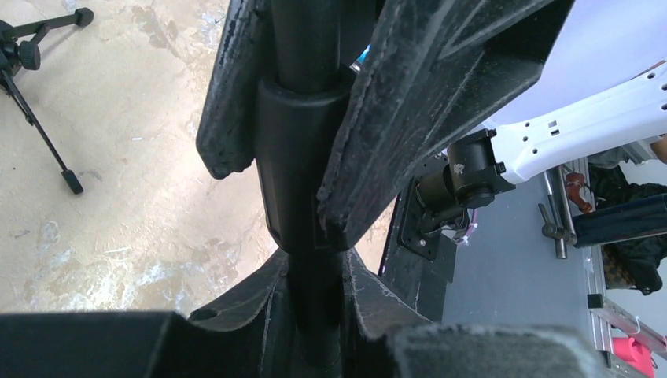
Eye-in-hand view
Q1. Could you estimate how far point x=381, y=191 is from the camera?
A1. Approximately 7 cm.

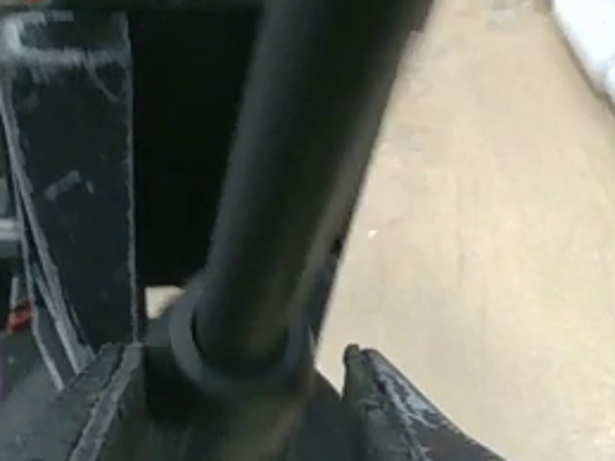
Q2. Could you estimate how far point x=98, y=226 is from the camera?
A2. Approximately 18 cm.

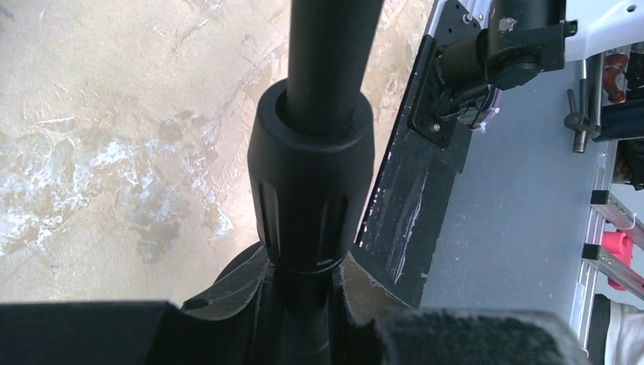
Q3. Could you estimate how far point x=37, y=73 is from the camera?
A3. Approximately 22 cm.

